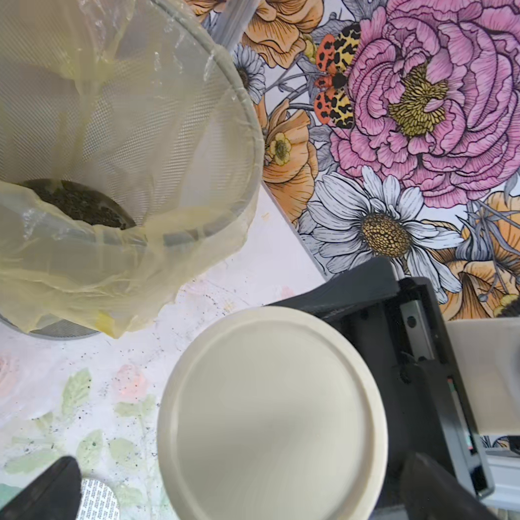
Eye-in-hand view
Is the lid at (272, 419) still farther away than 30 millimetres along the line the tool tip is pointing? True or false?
false
